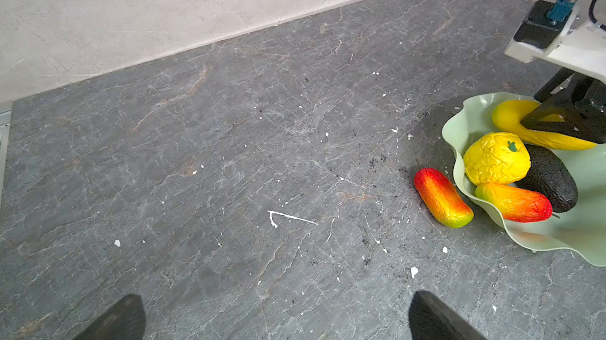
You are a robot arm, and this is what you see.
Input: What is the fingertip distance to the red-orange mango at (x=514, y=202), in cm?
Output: approximately 39.2 cm
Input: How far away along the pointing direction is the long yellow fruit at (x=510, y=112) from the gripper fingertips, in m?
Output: approximately 0.303 m
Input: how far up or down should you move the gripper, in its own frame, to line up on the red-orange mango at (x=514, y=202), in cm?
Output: down by 11.6 cm
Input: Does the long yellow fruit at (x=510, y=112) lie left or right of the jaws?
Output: right
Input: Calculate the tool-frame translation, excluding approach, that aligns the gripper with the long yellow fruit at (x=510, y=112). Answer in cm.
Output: right by 33.0 cm / down by 3.4 cm
